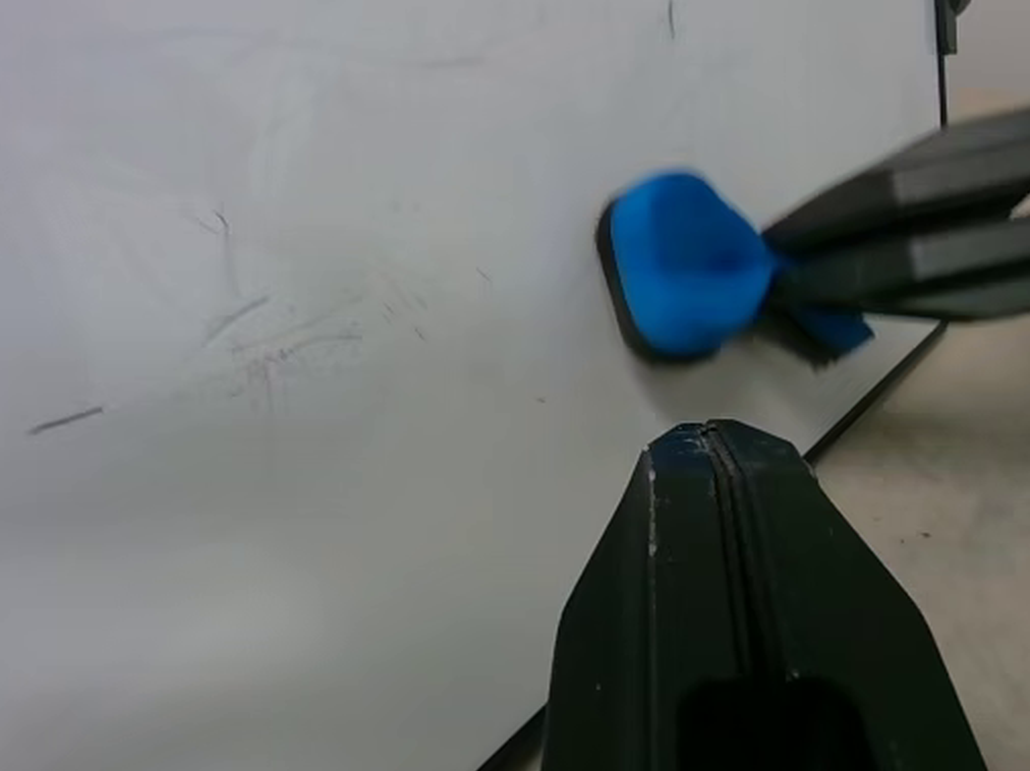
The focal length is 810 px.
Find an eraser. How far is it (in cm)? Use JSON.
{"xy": [684, 259], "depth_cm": 14.1}
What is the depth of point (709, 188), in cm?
14.4
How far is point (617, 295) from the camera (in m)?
0.146
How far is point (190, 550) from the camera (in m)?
0.097
